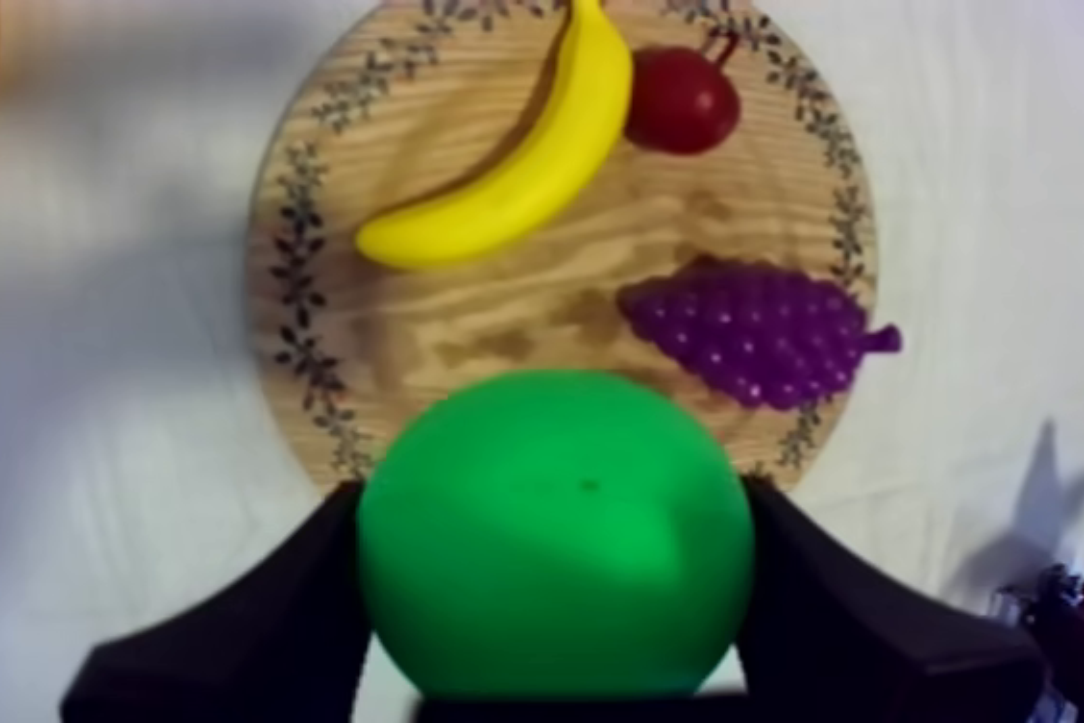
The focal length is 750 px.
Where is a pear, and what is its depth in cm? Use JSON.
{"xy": [558, 533], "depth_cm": 10.6}
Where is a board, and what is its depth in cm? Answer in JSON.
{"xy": [469, 327], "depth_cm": 35.3}
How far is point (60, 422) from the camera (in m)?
0.312
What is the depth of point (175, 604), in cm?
34.5
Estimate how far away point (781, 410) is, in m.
0.369
